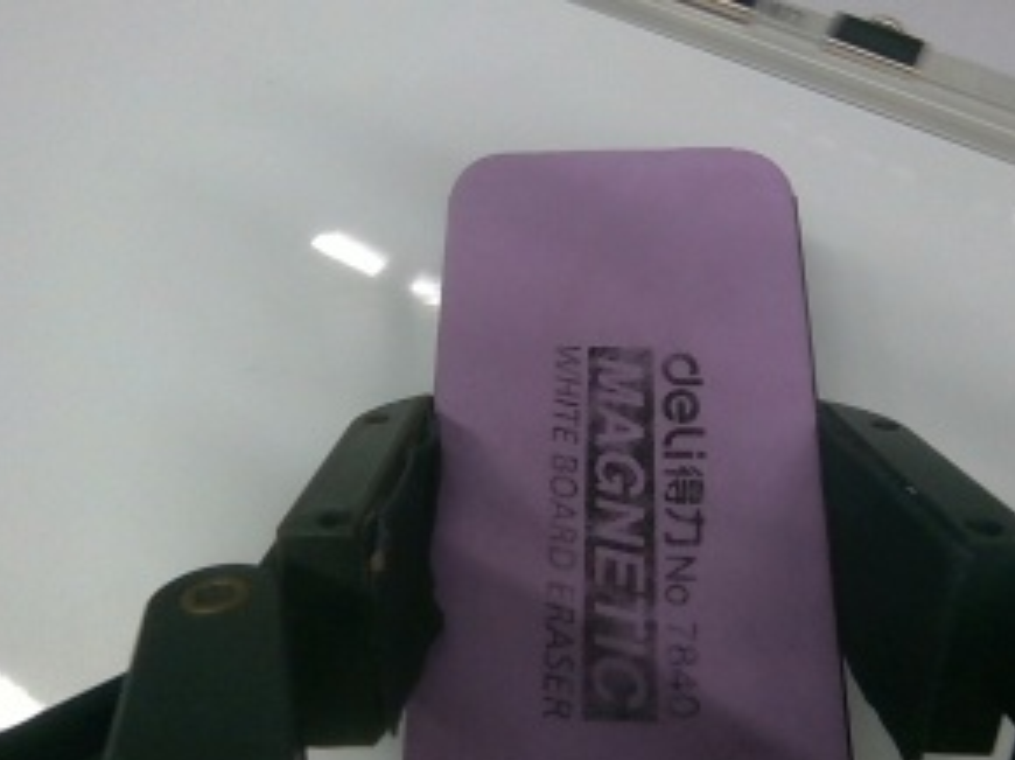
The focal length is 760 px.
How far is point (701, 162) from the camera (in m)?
0.10
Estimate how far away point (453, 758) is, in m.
0.08
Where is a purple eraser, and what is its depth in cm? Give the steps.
Location: (624, 712)
Endpoints: (442, 495), (820, 495)
Size in the image = 820 - 442 = 378 px
Physical size ≈ 4.2 cm
Depth = focal length × physical size / size in the image = 760 × 4.2 / 378 = 8.4 cm
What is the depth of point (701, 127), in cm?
14.6
